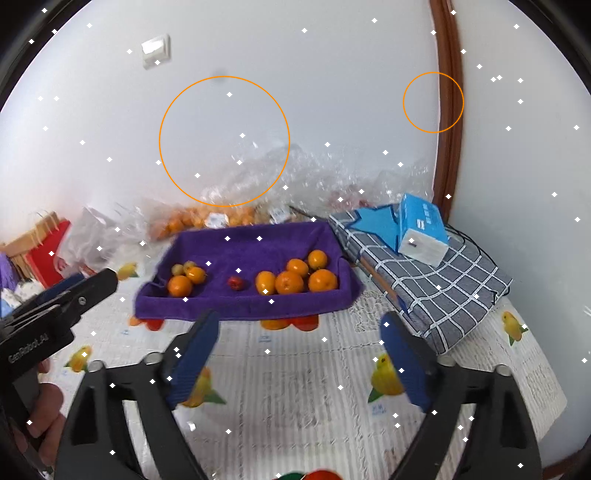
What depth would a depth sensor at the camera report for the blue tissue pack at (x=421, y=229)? 34.7 cm.
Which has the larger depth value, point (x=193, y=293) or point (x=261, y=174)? Point (x=261, y=174).
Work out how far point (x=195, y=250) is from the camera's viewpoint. 44.6 cm.
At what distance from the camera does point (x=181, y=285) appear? 32.9 cm.
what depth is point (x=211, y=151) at 52.6 cm.
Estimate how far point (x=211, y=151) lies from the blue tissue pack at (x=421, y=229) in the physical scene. 52.5 cm.
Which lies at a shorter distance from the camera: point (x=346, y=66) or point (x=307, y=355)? Point (x=307, y=355).
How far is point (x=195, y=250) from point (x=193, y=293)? 12.3 cm.
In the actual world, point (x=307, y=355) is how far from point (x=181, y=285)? 22.4 cm.
